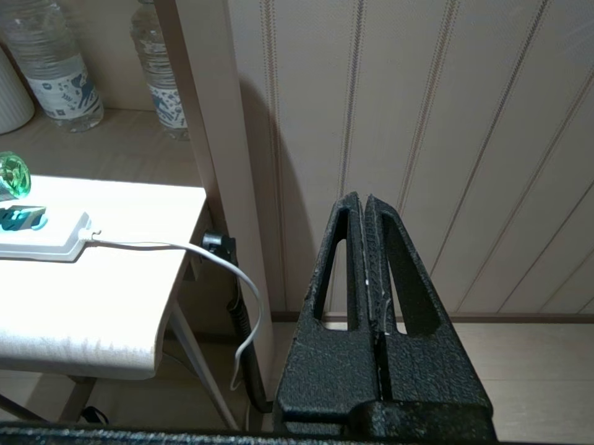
Input: What's the camera depth reading for the strip at x=25, y=243, in mm?
Output: approx. 424 mm
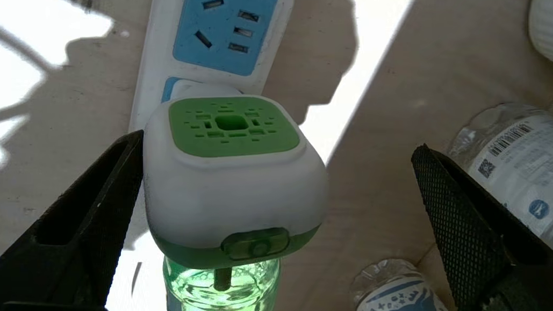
Input: What's the camera depth reading for the long white power strip at x=160, y=64, in mm?
Output: approx. 159 mm
